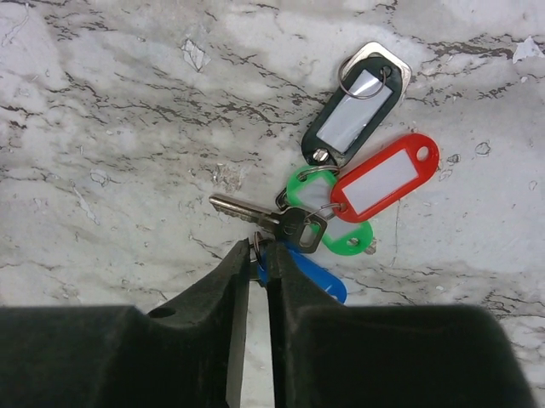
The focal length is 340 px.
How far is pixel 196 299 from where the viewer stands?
0.270 feet

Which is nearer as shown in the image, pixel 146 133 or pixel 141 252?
pixel 146 133

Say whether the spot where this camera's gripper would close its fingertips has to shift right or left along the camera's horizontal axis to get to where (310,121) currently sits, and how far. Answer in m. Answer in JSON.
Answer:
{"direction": "right", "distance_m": 0.021}

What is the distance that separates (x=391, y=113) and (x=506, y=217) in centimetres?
7.1

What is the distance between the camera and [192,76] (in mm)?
131

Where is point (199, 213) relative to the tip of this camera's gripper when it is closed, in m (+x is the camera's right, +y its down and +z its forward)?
(-0.027, -0.014, 0.004)

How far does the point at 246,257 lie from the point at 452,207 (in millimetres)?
93

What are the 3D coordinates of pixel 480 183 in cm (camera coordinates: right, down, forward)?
(8.8, -1.0, 14.1)

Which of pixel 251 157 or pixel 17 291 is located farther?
pixel 17 291

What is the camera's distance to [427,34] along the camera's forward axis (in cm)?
12.1

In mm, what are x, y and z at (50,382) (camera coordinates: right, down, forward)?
(-20, 16, 30)

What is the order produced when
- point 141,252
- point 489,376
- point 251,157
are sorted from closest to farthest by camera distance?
point 489,376
point 251,157
point 141,252

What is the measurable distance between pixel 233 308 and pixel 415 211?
0.318 feet

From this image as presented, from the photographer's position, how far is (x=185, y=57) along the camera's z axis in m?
0.128

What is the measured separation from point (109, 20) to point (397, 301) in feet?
0.575

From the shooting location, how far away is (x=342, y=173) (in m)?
0.141

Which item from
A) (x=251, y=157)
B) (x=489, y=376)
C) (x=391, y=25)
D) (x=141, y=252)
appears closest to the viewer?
(x=489, y=376)

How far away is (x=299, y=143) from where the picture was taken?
0.456 ft

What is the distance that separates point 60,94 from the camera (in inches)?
5.35

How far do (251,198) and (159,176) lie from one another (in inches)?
1.64

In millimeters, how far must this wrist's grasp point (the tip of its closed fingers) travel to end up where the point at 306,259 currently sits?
25

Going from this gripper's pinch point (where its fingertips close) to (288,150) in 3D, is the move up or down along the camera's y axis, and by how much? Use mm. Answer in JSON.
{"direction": "up", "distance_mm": 41}

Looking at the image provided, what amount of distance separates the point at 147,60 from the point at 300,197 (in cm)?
8.1

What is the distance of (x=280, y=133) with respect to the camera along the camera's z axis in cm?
13.7

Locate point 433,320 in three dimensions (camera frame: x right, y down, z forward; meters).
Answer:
(0.016, 0.012, 0.034)

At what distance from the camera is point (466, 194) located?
14.4 centimetres
